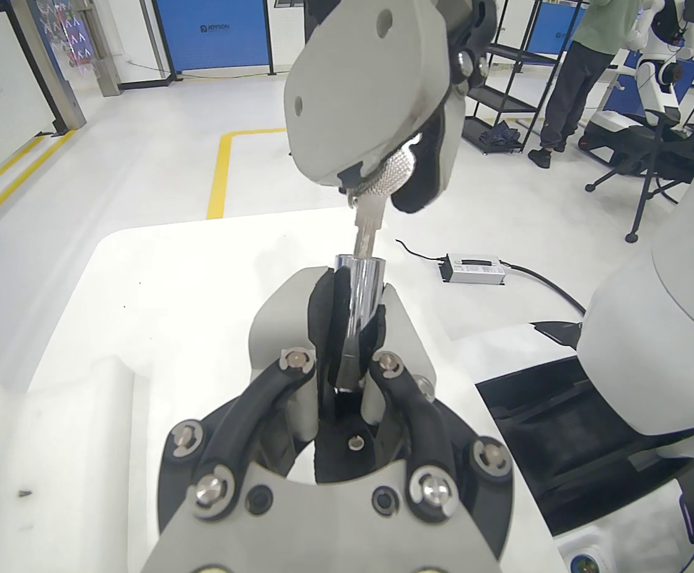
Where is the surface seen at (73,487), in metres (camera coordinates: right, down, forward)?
(-0.289, 0.213, 0.268)

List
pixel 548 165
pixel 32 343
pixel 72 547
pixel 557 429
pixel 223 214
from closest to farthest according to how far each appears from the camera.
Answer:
pixel 72 547 < pixel 557 429 < pixel 32 343 < pixel 223 214 < pixel 548 165

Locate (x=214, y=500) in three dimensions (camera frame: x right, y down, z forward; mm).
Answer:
(-26, 42, 54)

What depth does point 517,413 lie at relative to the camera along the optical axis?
717 mm

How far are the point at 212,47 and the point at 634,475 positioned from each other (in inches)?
218.53

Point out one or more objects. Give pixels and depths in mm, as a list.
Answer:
- lock (362,315): 108 mm
- key (367,232): 111 mm

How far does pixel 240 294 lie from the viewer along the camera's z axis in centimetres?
48.6

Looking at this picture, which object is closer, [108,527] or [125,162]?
[108,527]

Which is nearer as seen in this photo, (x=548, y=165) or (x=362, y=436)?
(x=362, y=436)

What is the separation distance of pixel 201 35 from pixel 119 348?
5.12 m

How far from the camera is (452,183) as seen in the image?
7.164ft

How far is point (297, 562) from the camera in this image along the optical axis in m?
0.05

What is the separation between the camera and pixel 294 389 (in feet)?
0.27

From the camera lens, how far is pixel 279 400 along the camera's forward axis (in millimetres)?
78

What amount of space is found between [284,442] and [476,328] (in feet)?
4.33

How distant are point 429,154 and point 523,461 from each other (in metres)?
0.78

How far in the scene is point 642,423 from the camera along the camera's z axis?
35.0cm

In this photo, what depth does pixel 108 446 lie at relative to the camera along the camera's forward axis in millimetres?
301
